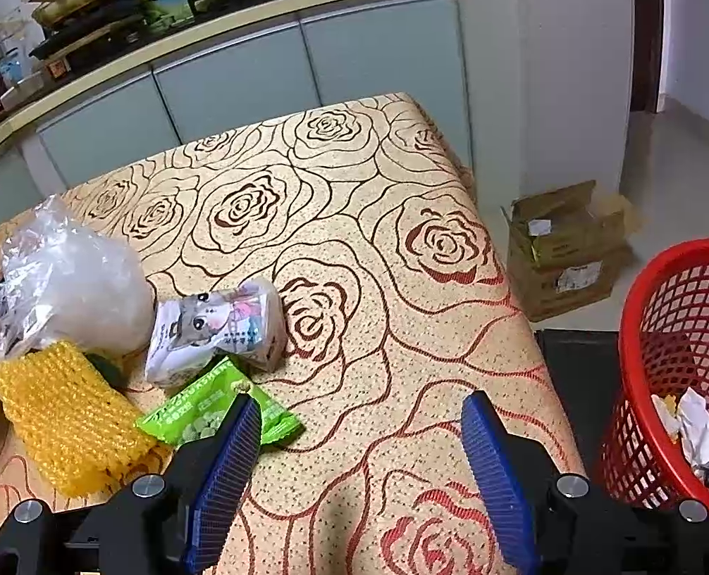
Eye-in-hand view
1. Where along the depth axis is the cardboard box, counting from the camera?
roughly 889 mm
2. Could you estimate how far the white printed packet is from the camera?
roughly 195 mm
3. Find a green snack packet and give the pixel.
<202, 411>
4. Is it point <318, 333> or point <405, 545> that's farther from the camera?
point <318, 333>
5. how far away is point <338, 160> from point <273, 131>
roughly 124 mm
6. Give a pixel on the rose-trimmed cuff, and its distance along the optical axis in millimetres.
not in the image
